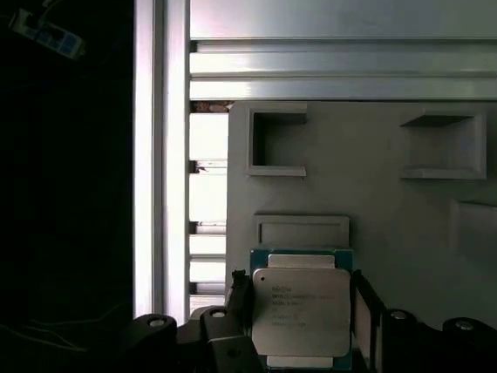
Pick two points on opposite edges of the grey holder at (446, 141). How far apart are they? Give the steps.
Physical size ≈ 3.5 cm
Edges: (443, 179), (444, 112)
Apparent size = √((444 - 443)² + (179 - 112)²) = 67 px
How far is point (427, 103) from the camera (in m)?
0.22
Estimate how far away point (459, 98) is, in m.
0.22
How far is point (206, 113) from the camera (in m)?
0.23
